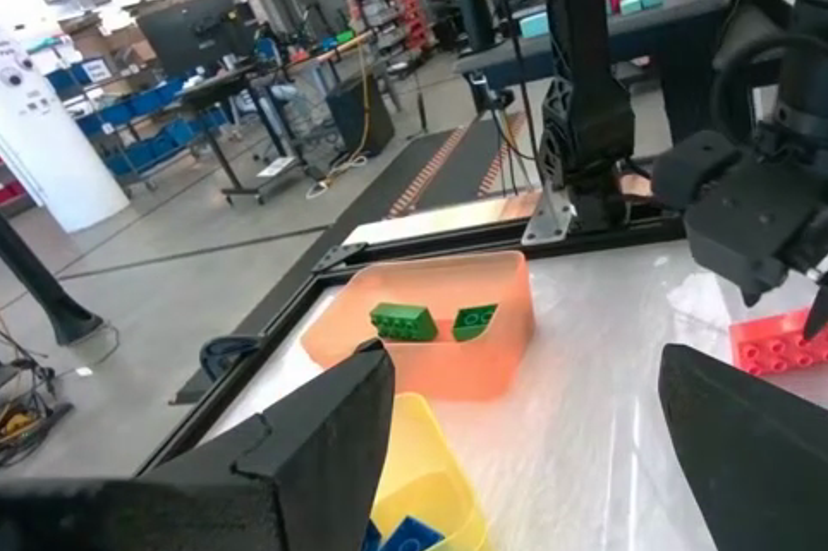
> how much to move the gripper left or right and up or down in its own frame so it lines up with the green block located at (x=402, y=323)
left: 8.2 cm and down: 16.8 cm
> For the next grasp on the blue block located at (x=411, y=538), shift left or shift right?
left
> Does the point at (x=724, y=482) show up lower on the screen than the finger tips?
yes
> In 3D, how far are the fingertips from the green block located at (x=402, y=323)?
41.5 cm
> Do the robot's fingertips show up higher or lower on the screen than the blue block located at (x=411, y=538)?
higher
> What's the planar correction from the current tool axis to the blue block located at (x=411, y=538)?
left: 5.0 cm and down: 20.2 cm
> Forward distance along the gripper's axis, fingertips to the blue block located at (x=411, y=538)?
15.4 cm
